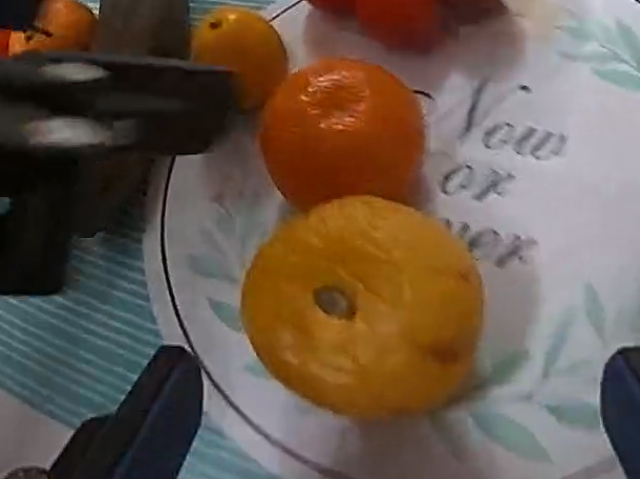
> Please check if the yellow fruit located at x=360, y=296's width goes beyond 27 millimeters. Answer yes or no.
Yes.
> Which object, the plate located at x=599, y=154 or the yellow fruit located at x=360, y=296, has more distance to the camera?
plate
